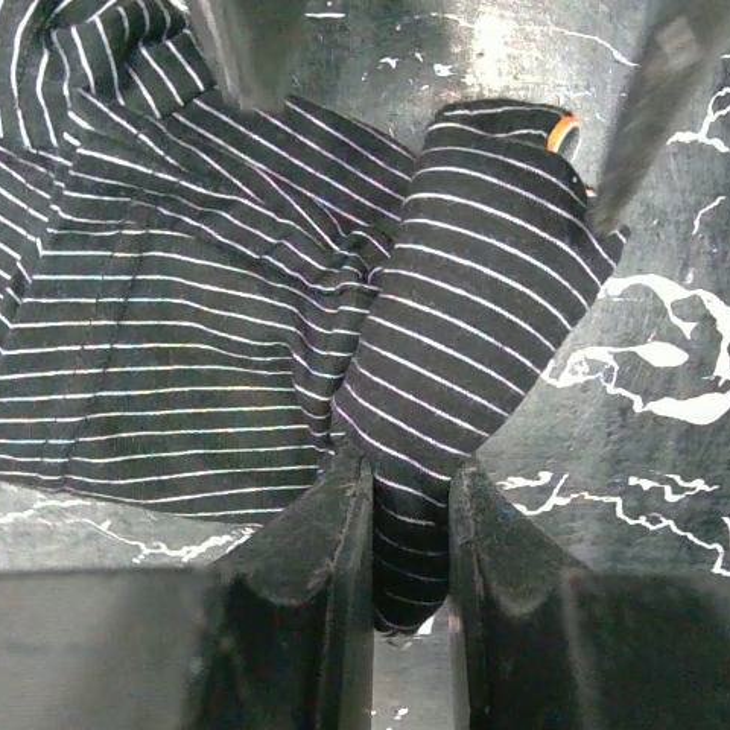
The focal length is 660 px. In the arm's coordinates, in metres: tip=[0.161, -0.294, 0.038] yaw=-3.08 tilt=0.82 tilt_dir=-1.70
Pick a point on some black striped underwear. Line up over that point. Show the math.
Black striped underwear: at (262, 288)
Going straight down, the gripper lands at: (395, 432)
Gap right in the picture ≈ -0.033 m
Gap up in the picture ≈ 0.037 m
Picture right, in the arm's axes = (cos(yaw), sin(yaw)) = (cos(-3.08), sin(-3.08)) = (-0.998, -0.062)
Picture up, in the arm's axes = (-sin(yaw), cos(yaw)) = (0.062, -0.998)
Move = gap right · picture right + gap up · picture up = -0.033 · (-0.998, -0.062) + 0.037 · (0.062, -0.998) = (0.035, -0.035) m
Goal = tip + move = (0.161, -0.294) + (0.035, -0.035) = (0.196, -0.329) m
Distance to move = √(0.035² + (-0.035)²) = 0.049 m
Lined up before the move (within 0.02 m)? 0.049 ≥ 0.02, so no
